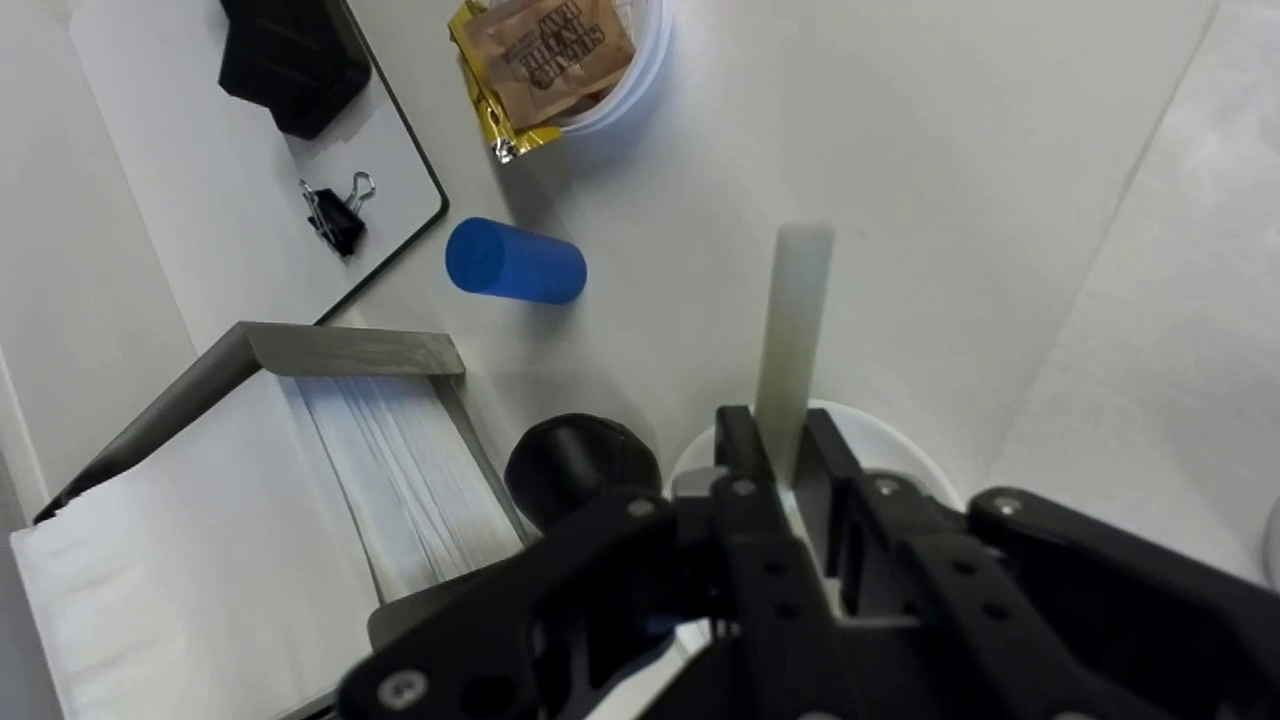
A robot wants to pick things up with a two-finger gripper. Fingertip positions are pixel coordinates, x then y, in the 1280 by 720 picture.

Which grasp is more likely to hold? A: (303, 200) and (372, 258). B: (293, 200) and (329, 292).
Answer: A

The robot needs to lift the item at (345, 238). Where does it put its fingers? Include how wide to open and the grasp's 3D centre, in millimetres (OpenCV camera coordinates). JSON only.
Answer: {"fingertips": [[322, 175], [357, 271]], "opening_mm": 62, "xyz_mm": [-168, -79, 405]}

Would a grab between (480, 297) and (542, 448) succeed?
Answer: No

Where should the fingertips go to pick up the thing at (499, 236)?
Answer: [[510, 323], [531, 204]]

